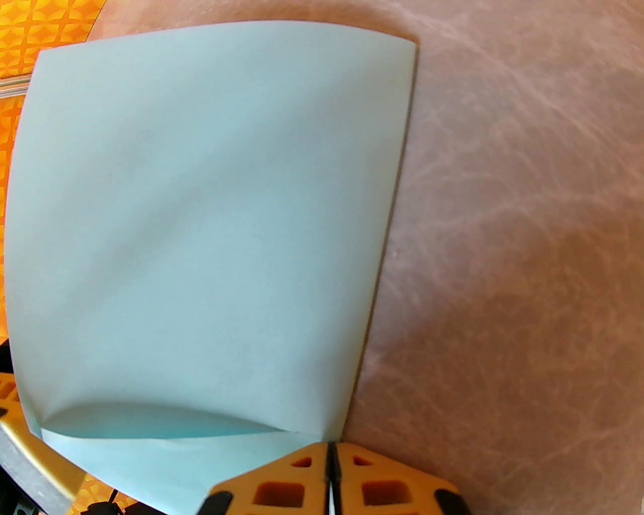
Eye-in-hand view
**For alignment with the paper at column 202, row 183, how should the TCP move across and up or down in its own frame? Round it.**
Left by 3 centimeters / up by 7 centimeters.

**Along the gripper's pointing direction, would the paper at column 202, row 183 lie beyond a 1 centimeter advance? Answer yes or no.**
Yes.

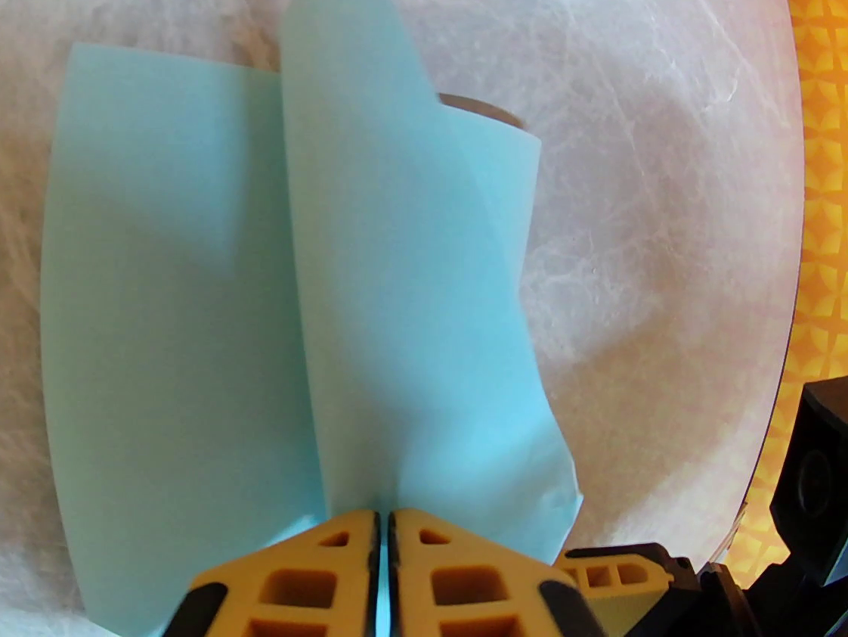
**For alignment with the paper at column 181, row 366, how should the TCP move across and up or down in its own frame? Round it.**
Left by 3 centimeters / up by 3 centimeters.

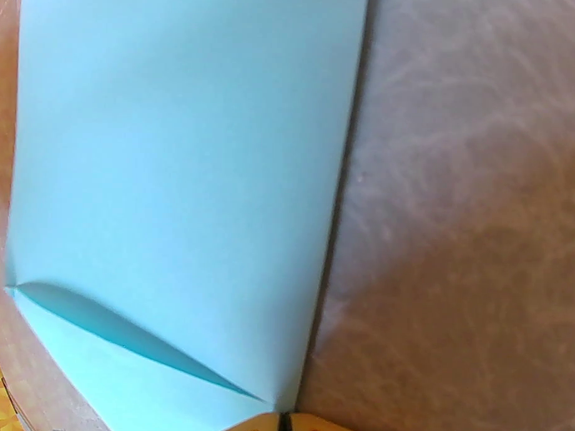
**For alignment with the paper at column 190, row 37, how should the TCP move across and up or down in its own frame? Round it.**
Left by 2 centimeters / up by 8 centimeters.

